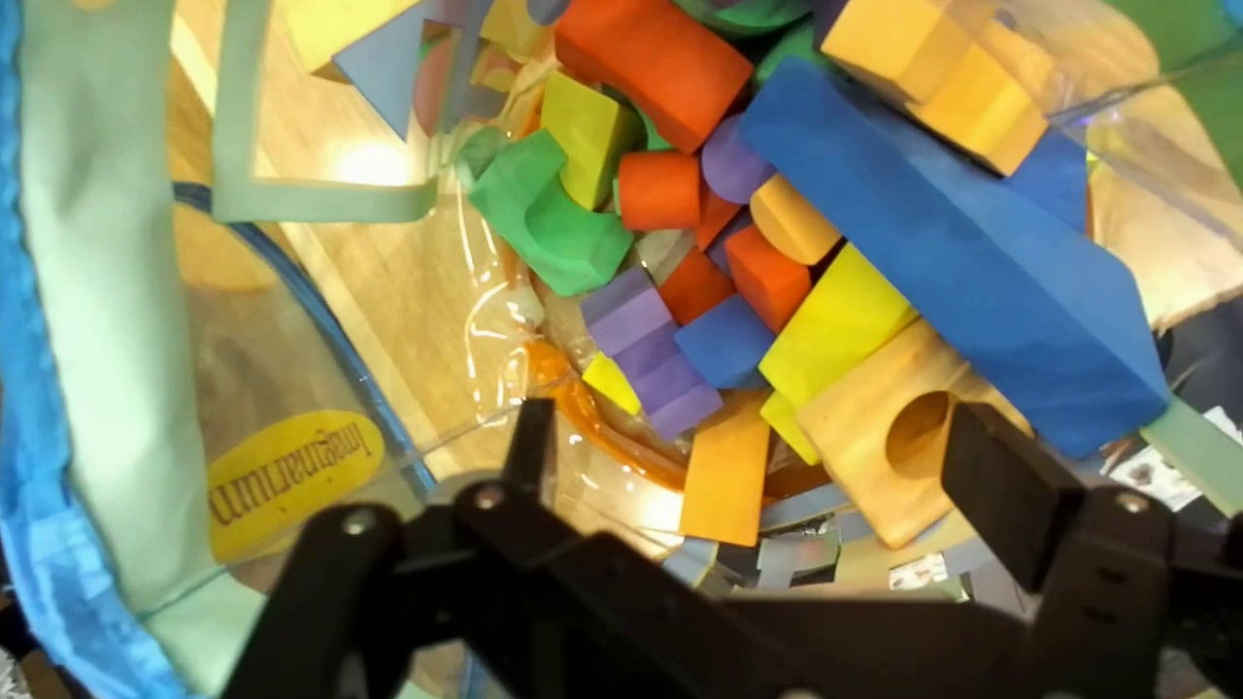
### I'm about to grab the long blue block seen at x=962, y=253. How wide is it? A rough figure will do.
5 centimeters

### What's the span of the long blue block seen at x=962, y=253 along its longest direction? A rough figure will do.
17 centimeters

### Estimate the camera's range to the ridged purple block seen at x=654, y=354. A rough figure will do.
35 centimeters

